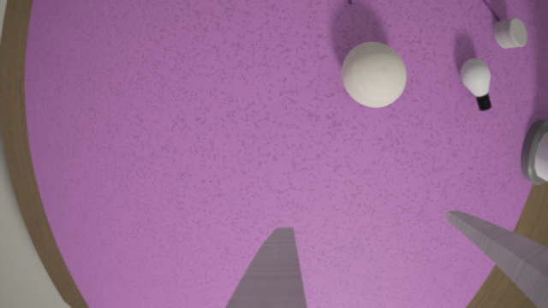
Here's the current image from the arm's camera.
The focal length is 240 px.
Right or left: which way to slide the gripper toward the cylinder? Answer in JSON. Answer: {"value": "right"}
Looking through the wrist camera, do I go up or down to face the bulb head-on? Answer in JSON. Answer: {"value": "up"}
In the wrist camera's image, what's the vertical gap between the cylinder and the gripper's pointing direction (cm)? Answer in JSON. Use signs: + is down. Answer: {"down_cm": -14.7}
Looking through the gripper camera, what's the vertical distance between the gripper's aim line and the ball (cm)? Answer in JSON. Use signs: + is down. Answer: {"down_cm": -7.6}
